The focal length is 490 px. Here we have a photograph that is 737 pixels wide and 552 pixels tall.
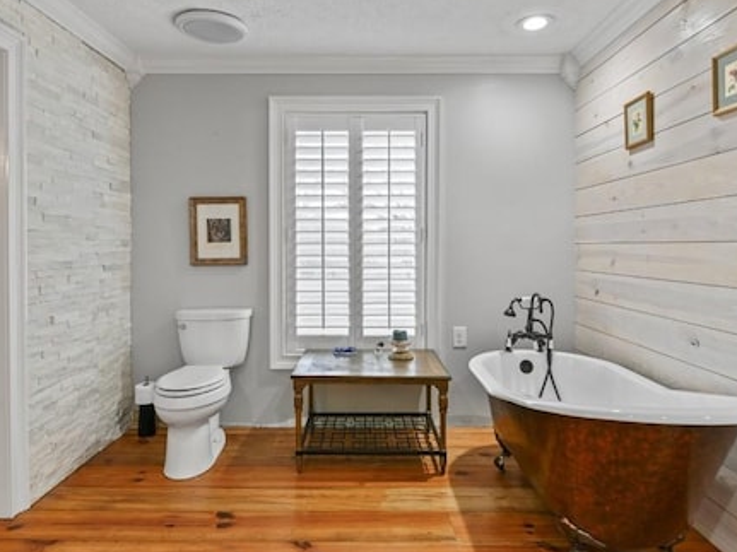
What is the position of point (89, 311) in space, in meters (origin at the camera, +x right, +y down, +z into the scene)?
(-1.54, 0.19, 2.72)

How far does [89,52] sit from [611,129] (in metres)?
2.94

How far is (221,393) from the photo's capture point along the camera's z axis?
269cm

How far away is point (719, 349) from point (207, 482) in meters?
2.42

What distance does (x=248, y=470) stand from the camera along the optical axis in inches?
106

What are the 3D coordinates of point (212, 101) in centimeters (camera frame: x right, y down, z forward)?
(-101, -114, 312)

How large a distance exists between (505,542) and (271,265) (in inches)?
78.2

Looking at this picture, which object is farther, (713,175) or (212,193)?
(212,193)

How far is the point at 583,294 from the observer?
3028mm

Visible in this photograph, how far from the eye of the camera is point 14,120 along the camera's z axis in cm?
212

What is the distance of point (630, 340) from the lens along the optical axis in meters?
2.51

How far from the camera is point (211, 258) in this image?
10.4 ft

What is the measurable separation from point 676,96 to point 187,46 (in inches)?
105

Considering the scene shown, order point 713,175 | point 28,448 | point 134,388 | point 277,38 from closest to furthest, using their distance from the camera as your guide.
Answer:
point 713,175 → point 28,448 → point 277,38 → point 134,388

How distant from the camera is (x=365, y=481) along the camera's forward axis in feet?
8.48

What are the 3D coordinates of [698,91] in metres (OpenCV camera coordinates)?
(1.37, -0.77, 1.96)

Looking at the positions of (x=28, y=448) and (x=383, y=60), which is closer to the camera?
(x=28, y=448)

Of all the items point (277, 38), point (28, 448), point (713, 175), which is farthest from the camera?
point (277, 38)

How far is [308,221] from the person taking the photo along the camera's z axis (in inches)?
124

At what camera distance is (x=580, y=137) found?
3.03 meters

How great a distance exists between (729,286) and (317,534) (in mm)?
1918

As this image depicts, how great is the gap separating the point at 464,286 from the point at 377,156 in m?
1.01

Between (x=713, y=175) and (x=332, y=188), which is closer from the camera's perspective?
(x=713, y=175)
